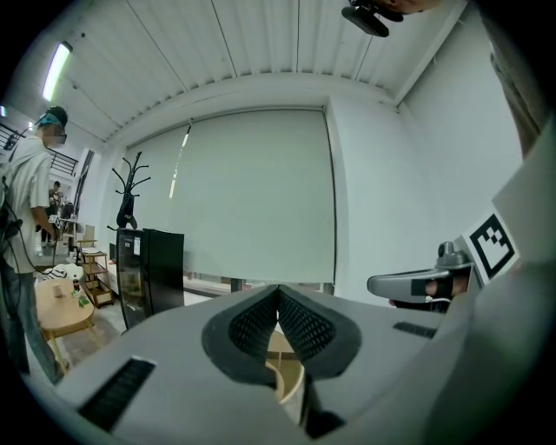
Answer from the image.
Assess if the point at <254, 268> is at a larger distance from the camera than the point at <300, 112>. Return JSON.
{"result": false}

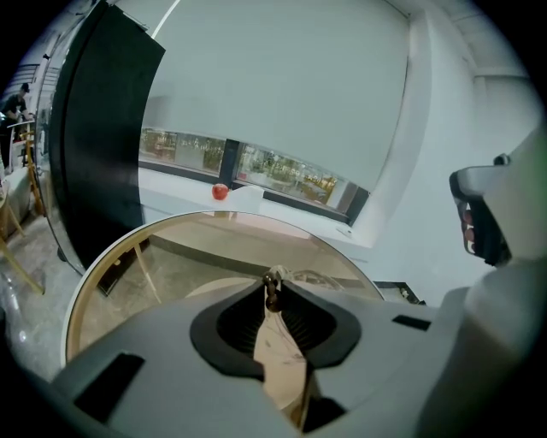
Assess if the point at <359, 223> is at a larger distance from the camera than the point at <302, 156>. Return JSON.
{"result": true}

